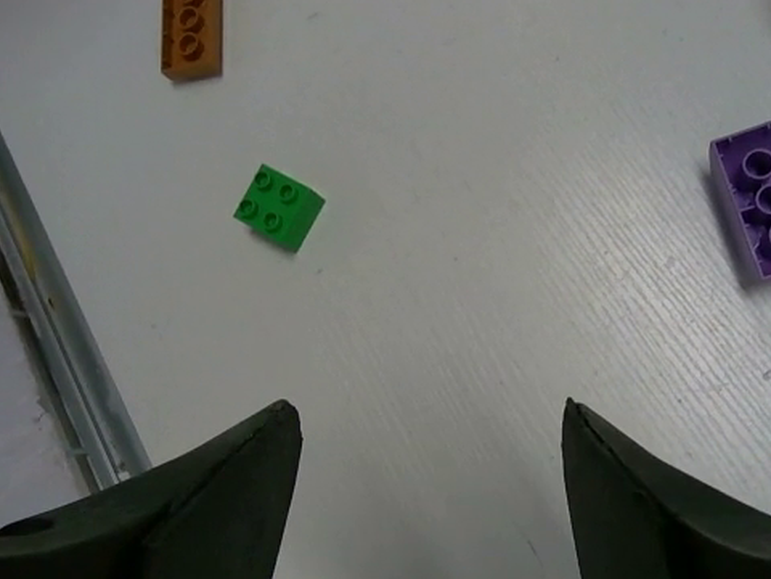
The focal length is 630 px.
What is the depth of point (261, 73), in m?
0.350
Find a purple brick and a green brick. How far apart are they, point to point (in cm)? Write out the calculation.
Purple brick: at (768, 200), depth: about 26.6 cm
Green brick: at (280, 208), depth: about 31.7 cm
Gap in the image plane: about 22.2 cm
Depth gap = 31.7 - 26.6 = 5.1 cm
Total distance = sqrt(gap in the image plane^2 + depth gap^2) = sqrt(22.2^2 + 5.1^2) = 22.8 cm
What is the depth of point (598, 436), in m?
0.121
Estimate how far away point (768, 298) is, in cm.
27.4
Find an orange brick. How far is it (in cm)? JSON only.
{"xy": [193, 8], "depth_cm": 35.1}
